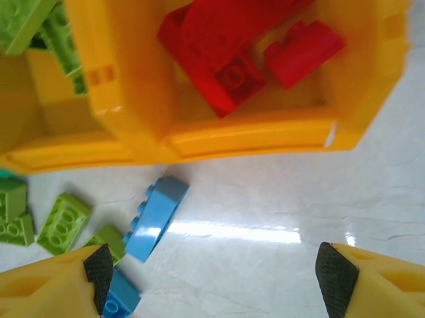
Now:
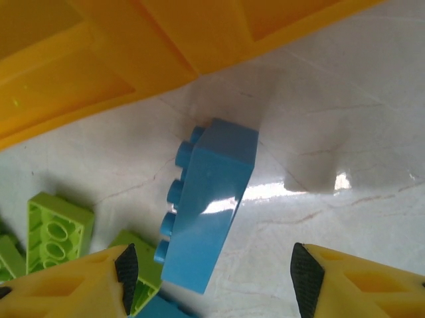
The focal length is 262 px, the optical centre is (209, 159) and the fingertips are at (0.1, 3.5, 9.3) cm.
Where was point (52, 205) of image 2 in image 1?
[70, 200]
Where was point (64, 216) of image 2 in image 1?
[76, 208]
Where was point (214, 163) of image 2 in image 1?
[161, 198]
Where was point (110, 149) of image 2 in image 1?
[112, 177]
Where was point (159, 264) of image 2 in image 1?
[124, 243]
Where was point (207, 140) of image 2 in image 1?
[161, 186]
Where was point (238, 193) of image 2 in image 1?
[168, 213]
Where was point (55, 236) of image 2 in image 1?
[65, 219]
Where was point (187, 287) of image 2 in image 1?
[137, 257]
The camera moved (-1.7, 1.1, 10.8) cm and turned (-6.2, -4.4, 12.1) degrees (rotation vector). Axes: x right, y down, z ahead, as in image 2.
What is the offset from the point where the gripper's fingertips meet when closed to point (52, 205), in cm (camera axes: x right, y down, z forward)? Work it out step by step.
Same point in image 1: (70, 200)
Lens distortion: small
With the camera's turn undone = (70, 200) rotated by (6.2, 4.4, -12.1) degrees = (105, 195)
Disparity in x = 105 - 52 = 53 px
Pixels from centre = 105 - 209 = -104 px
Depth = (focal length * move right - pixels from centre * move ahead) / disparity = (262 * (-1.7) - (-104) * 10.8) / 53 = (-445.4 - (-1123.2)) / 53 = 677.8 / 53 = 12.8 cm
Right of the camera = (x - centre x) * depth / focal length = (52 - 209) * 12.8 / 262 = -7.7 cm
Down from the camera = (y - centre y) * depth / focal length = (205 - 159) * 12.8 / 262 = 2.2 cm
Offset = (right, down, depth) - fingertips = (-7.7, 2.2, 12.8) - (0.1, 3.5, 9.3) = (-7.8, -1.3, 3.5) cm
Between the fingers? no
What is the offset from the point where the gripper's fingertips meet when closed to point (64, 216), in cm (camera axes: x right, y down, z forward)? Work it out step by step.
Same point in image 1: (76, 208)
Lens distortion: small
With the camera's turn undone = (76, 208) rotated by (6.2, 4.4, -12.1) degrees = (112, 201)
Disparity in x = 112 - 64 = 48 px
Pixels from centre = 112 - 209 = -97 px
Depth = (focal length * move right - pixels from centre * move ahead) / disparity = (262 * (-1.7) - (-97) * 10.8) / 48 = (-445.4 - (-1047.6)) / 48 = 602.2 / 48 = 12.5 cm
Right of the camera = (x - centre x) * depth / focal length = (64 - 209) * 12.5 / 262 = -6.9 cm
Down from the camera = (y - centre y) * depth / focal length = (216 - 159) * 12.5 / 262 = 2.7 cm
Offset = (right, down, depth) - fingertips = (-6.9, 2.7, 12.5) - (0.1, 3.5, 9.3) = (-7.0, -0.8, 3.2) cm
Between the fingers? no
